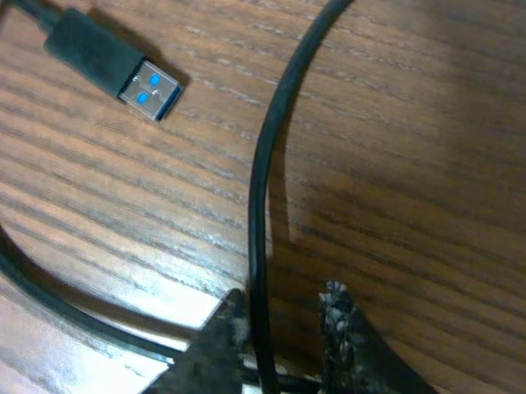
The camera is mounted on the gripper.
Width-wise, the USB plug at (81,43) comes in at fifteen millimetres.
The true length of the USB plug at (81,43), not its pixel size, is forty-one millimetres.
